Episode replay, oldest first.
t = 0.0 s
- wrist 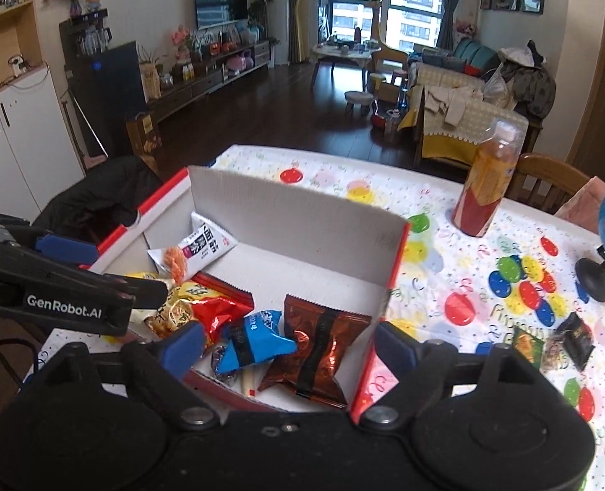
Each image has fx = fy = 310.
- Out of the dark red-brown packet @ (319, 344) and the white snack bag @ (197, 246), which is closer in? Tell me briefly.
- The dark red-brown packet, I think.
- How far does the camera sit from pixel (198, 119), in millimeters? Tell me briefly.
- Looks like 2611 mm.
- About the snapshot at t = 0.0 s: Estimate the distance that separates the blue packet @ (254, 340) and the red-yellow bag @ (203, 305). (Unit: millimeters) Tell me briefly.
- About 65 mm, straight-line.
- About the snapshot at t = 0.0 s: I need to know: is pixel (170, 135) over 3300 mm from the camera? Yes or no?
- No.
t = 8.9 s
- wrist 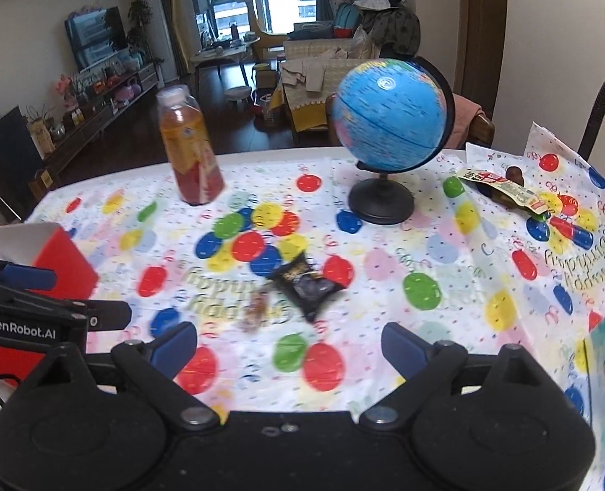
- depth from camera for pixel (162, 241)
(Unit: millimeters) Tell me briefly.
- Its depth is about 430 mm.
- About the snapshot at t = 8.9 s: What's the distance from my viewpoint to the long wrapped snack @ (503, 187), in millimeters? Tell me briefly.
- Around 409 mm.
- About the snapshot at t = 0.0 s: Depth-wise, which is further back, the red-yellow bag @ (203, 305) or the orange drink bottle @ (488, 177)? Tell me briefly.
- The orange drink bottle, I'd say.
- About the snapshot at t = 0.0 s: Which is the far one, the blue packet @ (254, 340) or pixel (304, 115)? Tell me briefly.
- I think pixel (304, 115).
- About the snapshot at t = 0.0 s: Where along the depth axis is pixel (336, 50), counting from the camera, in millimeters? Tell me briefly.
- The camera is 3004 mm from pixel (336, 50).
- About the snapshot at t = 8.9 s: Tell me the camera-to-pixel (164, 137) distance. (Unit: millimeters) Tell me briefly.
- Roughly 404 mm from the viewpoint.
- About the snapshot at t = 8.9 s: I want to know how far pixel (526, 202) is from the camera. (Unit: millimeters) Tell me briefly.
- About 378 mm from the camera.
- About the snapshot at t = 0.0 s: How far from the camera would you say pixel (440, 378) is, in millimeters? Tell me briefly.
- Depth: 70 mm.
